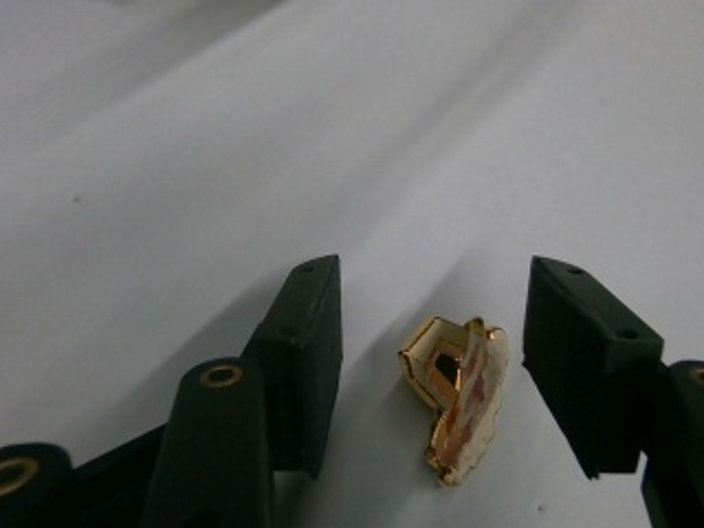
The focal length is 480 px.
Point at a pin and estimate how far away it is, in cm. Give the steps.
Position in the image: (454, 355)
Edge pixels: (453, 324), (453, 485)
Apparent span = 485 - 324 = 161 px
True span ≈ 3.5 cm
Depth = focal length * true span / apparent span = 480 * 3.5 / 161 = 10.4 cm
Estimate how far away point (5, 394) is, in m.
0.092
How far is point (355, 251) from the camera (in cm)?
12.5
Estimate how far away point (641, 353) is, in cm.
6.9
